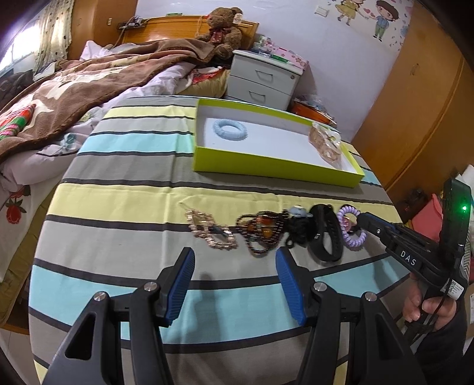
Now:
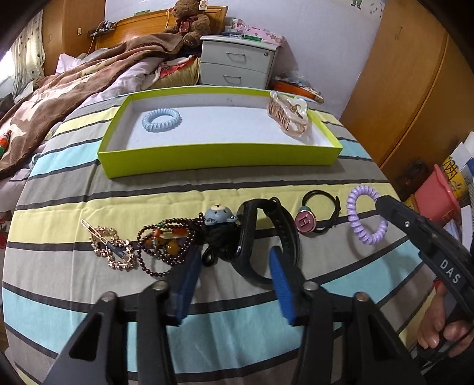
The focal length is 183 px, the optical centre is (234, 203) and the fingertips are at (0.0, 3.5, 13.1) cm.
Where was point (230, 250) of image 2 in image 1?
[307, 237]
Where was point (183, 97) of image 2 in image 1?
[243, 113]
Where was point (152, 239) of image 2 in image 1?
[255, 225]
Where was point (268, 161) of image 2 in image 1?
[317, 179]
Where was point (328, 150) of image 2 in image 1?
[353, 176]
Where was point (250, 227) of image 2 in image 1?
[323, 222]
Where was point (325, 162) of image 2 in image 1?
[350, 184]
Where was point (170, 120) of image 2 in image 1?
[239, 132]
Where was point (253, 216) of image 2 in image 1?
[323, 215]
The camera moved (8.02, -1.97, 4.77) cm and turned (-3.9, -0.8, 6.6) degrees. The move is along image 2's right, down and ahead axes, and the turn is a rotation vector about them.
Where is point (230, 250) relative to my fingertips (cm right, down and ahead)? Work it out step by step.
Match in image 1: (307, 237)
Lens distortion: too large to triangulate
Depth by eye ≈ 12.3 cm
Right of the camera = (x - centre x) · depth / focal length = (230 - 234) · 12.3 / 183 = -0.3 cm
Down from the camera = (y - centre y) · depth / focal length = (250 - 203) · 12.3 / 183 = 3.2 cm
Offset = (right, down, depth) - fingertips = (-0.3, 3.2, 12.3) - (0.0, 3.5, 13.1) = (-0.3, -0.3, -0.8) cm
Between the fingers? yes
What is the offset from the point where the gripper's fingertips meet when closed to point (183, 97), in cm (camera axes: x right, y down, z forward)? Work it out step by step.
Match in image 1: (243, 113)
Lens distortion: too large to triangulate
Depth by eye ≈ 23.7 cm
Right of the camera ≈ -7.8 cm
Down from the camera ≈ -16.2 cm
Offset = (right, down, depth) - fingertips = (-7.8, -16.2, 23.7) - (0.0, 3.5, 13.1) = (-7.8, -19.7, 10.6) cm
Between the fingers? no
